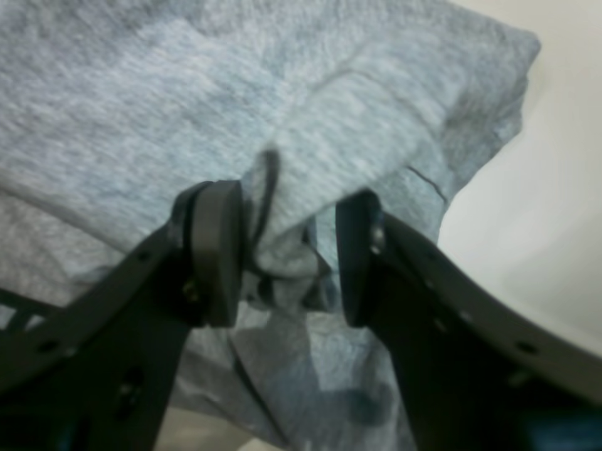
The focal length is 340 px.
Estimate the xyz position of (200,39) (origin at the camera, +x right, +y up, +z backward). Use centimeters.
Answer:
(-4.3, 8.0, -14.9)

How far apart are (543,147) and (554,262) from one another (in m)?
0.079

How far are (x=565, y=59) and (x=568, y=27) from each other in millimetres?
20

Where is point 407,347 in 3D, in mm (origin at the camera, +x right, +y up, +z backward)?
(24, -28, -77)

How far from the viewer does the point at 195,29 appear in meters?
0.149

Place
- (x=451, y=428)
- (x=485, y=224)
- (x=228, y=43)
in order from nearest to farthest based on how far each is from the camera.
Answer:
(x=451, y=428), (x=228, y=43), (x=485, y=224)

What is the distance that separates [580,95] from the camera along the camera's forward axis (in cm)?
22.3

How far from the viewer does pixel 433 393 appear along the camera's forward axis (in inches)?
2.69

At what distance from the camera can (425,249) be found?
0.261ft

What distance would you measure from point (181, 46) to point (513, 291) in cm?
23.7

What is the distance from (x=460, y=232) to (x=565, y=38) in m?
0.145

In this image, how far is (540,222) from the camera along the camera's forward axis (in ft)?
0.731

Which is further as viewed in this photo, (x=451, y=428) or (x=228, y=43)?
(x=228, y=43)

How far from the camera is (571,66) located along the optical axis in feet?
0.716

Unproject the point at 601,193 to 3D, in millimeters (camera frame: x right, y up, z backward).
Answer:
(212, 22, -236)

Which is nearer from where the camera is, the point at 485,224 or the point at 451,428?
the point at 451,428

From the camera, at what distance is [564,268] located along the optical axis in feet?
0.765

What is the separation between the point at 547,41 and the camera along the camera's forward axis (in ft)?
0.691

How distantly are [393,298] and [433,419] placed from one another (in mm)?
26

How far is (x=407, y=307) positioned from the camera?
0.244 ft

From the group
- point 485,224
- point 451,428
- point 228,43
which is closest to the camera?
point 451,428

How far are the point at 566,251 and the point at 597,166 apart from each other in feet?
0.208
